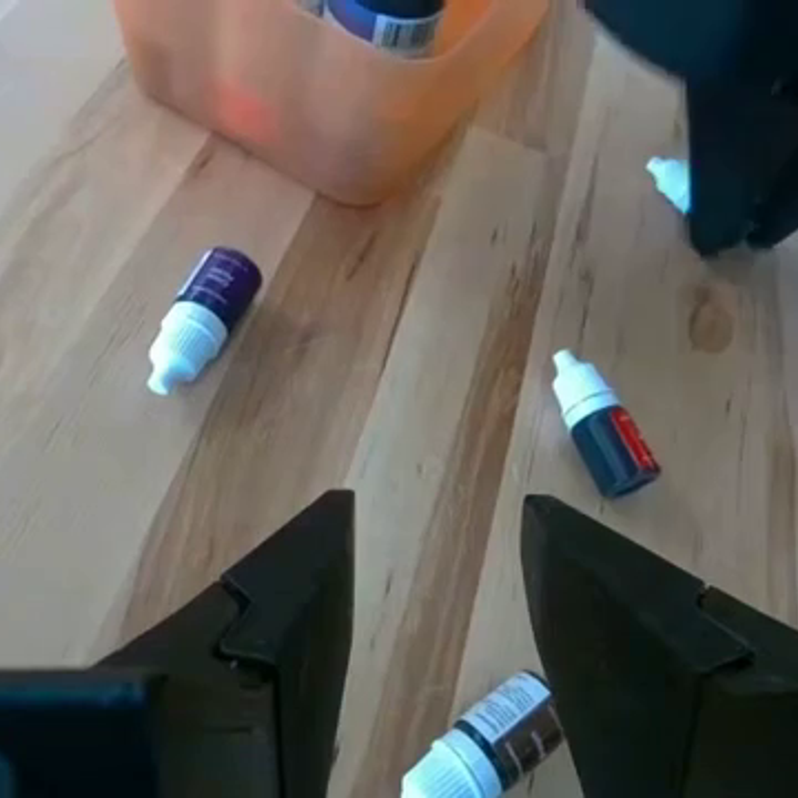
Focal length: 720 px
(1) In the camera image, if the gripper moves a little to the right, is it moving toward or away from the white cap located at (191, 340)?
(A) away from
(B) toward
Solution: (A)
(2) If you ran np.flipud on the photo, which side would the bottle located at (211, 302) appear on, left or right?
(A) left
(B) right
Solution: (A)
